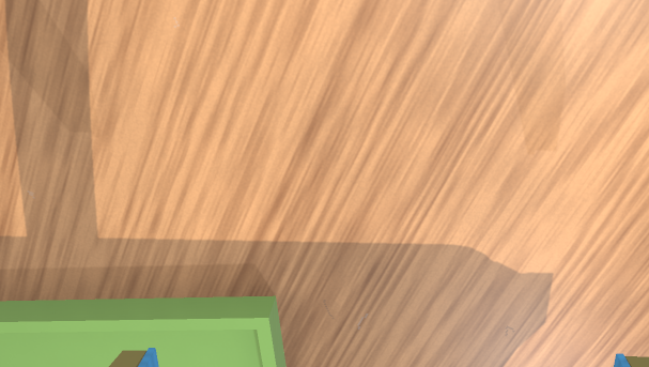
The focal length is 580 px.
The spot at x=72, y=277 appears at a camera distance of 7.6 in.
The spot at x=371, y=263 appears at a camera distance of 7.0 in.
The spot at x=443, y=291 appears at a camera distance of 7.0 in.
The spot at x=145, y=85 appears at a camera distance of 6.4 in.
The spot at x=305, y=79 appears at a camera distance of 6.1 in.
The spot at x=530, y=330 appears at a camera distance of 7.1 in.
